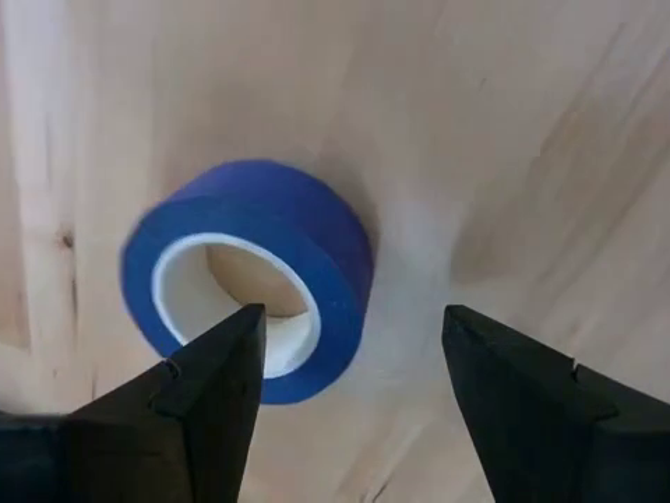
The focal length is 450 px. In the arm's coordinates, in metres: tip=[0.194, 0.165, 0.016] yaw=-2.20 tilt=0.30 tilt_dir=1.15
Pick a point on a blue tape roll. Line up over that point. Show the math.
Blue tape roll: pixel (338, 245)
Where the gripper would land: (361, 334)
Error right in the image ≈ -0.006 m
Error up in the image ≈ 0.022 m
Image right, in the arm's axes = (cos(yaw), sin(yaw)) = (cos(-2.20), sin(-2.20)) = (-0.589, -0.808)
Image up, in the arm's axes = (-sin(yaw), cos(yaw)) = (0.808, -0.589)
Move = error right · image right + error up · image up = -0.006 · (-0.589, -0.808) + 0.022 · (0.808, -0.589) = (0.021, -0.008) m
Target = tip + move = (0.194, 0.165) + (0.021, -0.008) = (0.215, 0.157) m
Length of the move = √(0.021² + (-0.008)²) = 0.022 m
Lined up before the move (within 0.02 m)? 0.022 ≥ 0.02, so no
